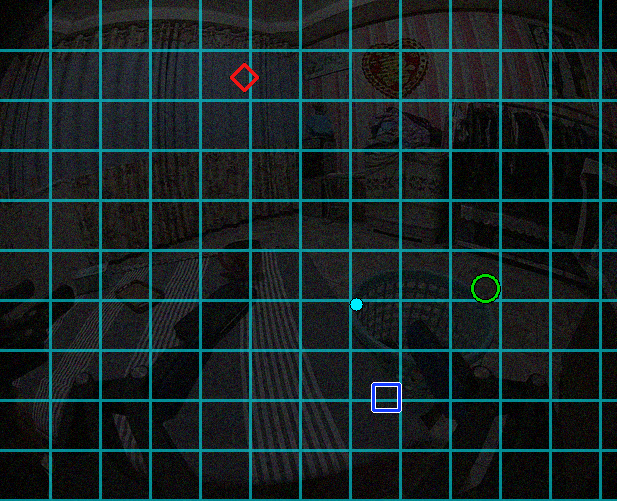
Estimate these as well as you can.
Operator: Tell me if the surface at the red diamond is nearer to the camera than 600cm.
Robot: Yes.
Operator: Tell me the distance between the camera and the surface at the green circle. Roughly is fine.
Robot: 122cm.
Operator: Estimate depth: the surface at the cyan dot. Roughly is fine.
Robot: 37cm.
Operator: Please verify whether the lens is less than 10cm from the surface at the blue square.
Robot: No.
